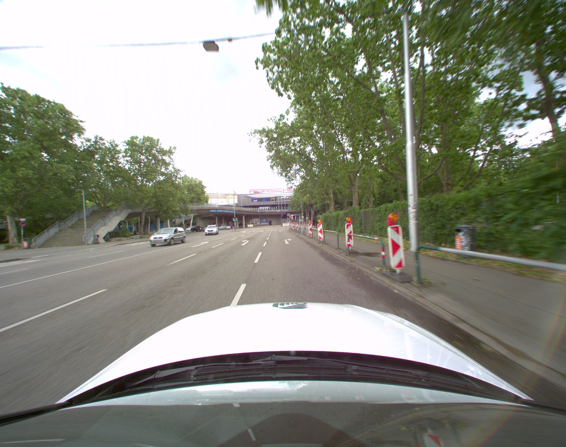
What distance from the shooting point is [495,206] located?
664cm

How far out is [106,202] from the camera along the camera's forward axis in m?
49.8

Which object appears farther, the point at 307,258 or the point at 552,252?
the point at 307,258

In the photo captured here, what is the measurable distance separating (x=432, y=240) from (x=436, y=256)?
2.73m

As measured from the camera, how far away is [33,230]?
26894 millimetres

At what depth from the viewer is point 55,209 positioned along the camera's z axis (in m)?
29.3

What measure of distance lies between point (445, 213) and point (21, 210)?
3867 centimetres

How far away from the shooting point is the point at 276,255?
9891mm

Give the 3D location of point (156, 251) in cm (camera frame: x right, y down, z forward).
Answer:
(-827, 184, 1340)

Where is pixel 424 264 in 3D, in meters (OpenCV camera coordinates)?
(3.93, 1.20, 6.05)

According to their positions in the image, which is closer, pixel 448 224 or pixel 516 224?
pixel 516 224

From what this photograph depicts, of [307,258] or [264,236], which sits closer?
[307,258]

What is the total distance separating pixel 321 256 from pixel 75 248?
79.6 feet

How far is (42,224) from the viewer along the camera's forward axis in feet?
89.5

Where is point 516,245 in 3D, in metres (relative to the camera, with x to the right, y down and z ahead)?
(6.48, 0.65, 5.97)

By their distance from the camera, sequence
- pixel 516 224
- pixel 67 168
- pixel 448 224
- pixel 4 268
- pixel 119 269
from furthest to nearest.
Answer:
pixel 67 168
pixel 4 268
pixel 448 224
pixel 119 269
pixel 516 224

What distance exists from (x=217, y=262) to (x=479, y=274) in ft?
26.8

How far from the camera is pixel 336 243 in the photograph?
12977 mm

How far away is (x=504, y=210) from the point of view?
643 cm

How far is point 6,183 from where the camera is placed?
60.9ft

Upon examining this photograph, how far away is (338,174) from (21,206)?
29.9 m

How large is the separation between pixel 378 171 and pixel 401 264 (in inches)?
354

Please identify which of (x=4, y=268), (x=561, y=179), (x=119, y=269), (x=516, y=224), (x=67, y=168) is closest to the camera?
(x=561, y=179)
